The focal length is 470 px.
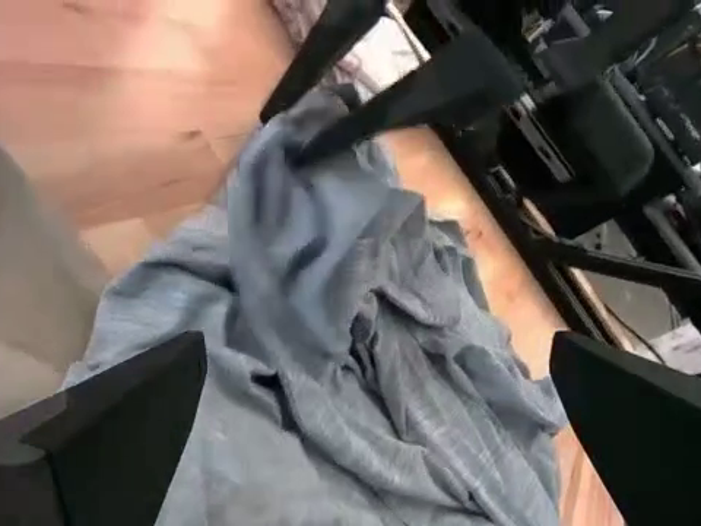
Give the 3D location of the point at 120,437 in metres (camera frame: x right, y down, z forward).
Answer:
(-0.036, 0.027, 0.071)

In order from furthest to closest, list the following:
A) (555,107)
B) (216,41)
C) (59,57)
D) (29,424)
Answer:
(216,41)
(59,57)
(555,107)
(29,424)

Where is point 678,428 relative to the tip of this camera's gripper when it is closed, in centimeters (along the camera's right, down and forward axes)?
(4.3, 0.5, -3.7)

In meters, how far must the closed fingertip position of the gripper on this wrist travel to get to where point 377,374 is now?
0.164

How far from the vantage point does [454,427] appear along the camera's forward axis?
28.7 centimetres

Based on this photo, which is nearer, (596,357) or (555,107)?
(596,357)

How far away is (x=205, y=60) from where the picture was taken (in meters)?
0.326

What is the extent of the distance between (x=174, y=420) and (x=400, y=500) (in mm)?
186

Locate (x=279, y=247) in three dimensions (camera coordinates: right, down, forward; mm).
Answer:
(-31, -7, 204)

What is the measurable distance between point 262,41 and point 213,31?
5.2 centimetres

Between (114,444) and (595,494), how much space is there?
0.457 metres

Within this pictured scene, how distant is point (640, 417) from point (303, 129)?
150 millimetres

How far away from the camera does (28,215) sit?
6.99 inches

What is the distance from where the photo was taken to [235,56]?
13.99 inches

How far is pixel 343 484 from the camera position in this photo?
0.221m

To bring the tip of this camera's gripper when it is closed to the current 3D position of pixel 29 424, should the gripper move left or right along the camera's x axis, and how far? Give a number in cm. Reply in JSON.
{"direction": "left", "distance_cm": 5.0}

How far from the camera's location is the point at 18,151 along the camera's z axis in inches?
7.86

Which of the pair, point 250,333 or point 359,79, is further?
point 359,79

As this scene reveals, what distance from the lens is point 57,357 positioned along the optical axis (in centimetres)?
16.4

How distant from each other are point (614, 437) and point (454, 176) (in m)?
0.487

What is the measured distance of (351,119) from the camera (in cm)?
17.3

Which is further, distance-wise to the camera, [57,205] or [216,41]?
[216,41]

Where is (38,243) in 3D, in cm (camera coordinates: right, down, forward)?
(-12.0, -0.8, 17.7)

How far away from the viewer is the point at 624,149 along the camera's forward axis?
17.1 cm

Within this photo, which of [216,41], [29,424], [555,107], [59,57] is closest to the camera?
[29,424]

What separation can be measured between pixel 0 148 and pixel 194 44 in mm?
185

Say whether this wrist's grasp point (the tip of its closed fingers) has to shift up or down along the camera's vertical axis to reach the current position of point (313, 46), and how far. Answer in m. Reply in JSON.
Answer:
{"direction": "up", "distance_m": 0.097}
